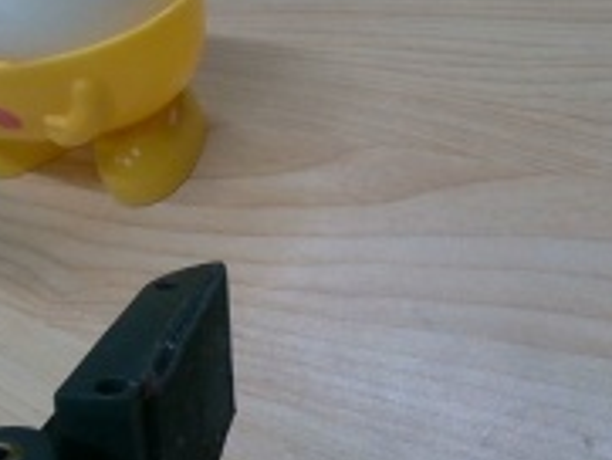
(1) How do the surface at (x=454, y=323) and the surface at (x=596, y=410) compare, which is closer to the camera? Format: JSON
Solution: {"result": "surface at (x=596, y=410)"}
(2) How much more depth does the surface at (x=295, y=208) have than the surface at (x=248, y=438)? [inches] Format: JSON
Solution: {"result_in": 1.8}
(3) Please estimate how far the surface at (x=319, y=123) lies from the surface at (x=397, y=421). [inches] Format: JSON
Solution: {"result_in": 4.2}
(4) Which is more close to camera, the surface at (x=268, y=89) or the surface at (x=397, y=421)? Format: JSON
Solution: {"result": "surface at (x=397, y=421)"}
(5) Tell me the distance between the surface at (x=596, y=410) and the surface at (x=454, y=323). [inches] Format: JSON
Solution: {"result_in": 1.5}
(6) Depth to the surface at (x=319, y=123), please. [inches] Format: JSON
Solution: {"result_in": 9.2}
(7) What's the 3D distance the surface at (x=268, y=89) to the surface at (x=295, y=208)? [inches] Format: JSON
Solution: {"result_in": 2.3}
